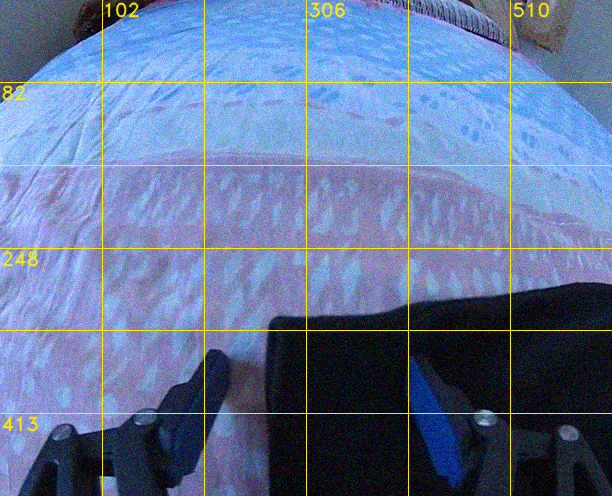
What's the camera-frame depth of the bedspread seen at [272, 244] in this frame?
~15.0 centimetres.
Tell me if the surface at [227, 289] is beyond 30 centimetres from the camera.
No.
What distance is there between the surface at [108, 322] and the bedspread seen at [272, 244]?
~8.6 centimetres.
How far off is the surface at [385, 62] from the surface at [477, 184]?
~25.2 centimetres.
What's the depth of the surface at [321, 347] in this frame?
~9.2 centimetres.
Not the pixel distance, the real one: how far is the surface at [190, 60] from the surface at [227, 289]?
~30.4 centimetres.
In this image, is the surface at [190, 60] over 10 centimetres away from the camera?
Yes.
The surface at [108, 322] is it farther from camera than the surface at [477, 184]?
No.
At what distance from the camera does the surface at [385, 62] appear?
~35.2 centimetres.
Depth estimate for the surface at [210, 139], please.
~19.6 centimetres.
